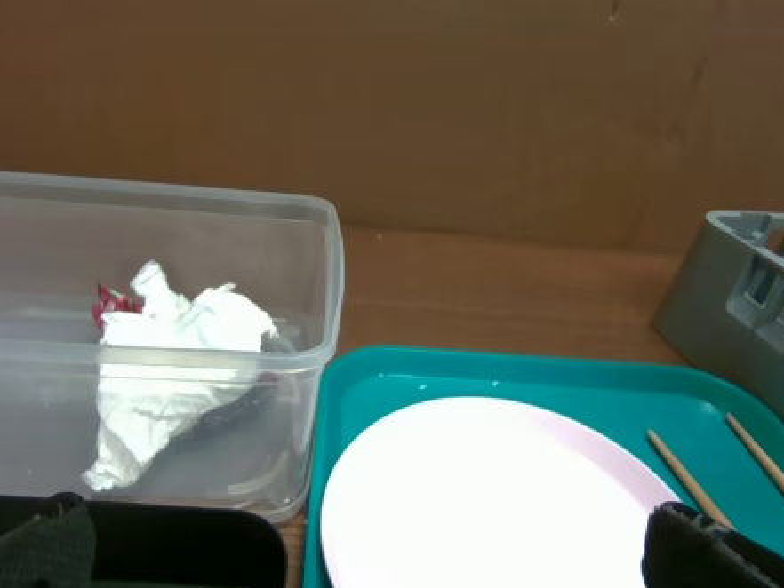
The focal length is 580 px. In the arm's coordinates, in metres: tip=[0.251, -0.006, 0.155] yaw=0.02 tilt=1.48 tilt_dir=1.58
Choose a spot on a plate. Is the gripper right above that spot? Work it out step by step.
Plate: at (489, 503)
Going straight down, the gripper lands: below the picture
Gap right in the picture ≈ 0.082 m
Gap up in the picture ≈ 0.145 m
Picture right, in the arm's axes = (cos(yaw), sin(yaw)) = (cos(0.02), sin(0.02)) = (1.000, 0.020)
Picture up, in the arm's axes = (-sin(yaw), cos(yaw)) = (-0.020, 1.000)
Move = gap right × picture right + gap up × picture up = 0.082 × (1.000, 0.020) + 0.145 × (-0.020, 1.000) = (0.079, 0.147) m
Target = tip + move = (0.251, -0.006) + (0.079, 0.147) = (0.330, 0.141) m
Length of the move = √(0.079² + 0.147²) = 0.167 m
Lined up (within 0.02 m)? 0.167 ≥ 0.02, so no
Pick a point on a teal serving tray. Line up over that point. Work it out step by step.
Teal serving tray: at (628, 398)
Going straight down, the gripper lands: below the picture
Gap right in the picture ≈ 0.200 m
Gap up in the picture ≈ 0.252 m
Picture right, in the arm's axes = (cos(yaw), sin(yaw)) = (cos(0.02), sin(0.02)) = (1.000, 0.020)
Picture up, in the arm's axes = (-sin(yaw), cos(yaw)) = (-0.020, 1.000)
Move = gap right × picture right + gap up × picture up = 0.200 × (1.000, 0.020) + 0.252 × (-0.020, 1.000) = (0.195, 0.256) m
Target = tip + move = (0.251, -0.006) + (0.195, 0.256) = (0.446, 0.250) m
Length of the move = √(0.195² + 0.256²) = 0.322 m
Already lined up (within 0.02 m)? 0.322 ≥ 0.02, so no
